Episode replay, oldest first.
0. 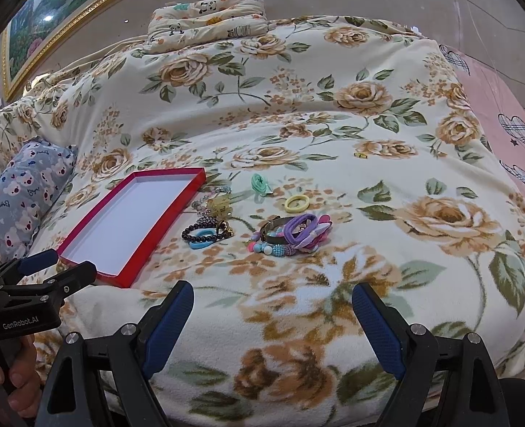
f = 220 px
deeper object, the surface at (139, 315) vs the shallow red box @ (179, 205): The shallow red box @ (179, 205)
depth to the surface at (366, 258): 21.1 cm
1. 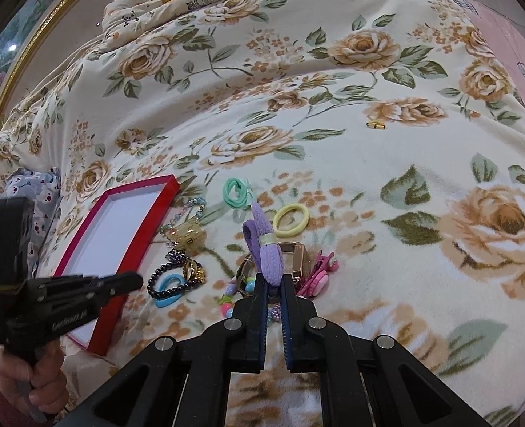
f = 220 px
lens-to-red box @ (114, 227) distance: 34.0 cm
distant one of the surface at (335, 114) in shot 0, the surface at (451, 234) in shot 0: The surface at (335, 114) in shot 0
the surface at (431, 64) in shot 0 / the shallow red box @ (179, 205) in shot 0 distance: 85.1 cm
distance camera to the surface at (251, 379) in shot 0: 14.5 cm
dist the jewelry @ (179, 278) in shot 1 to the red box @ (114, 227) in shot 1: 22.7 cm
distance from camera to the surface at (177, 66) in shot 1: 46.9 cm
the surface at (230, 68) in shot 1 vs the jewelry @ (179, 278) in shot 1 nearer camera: The jewelry @ (179, 278) in shot 1
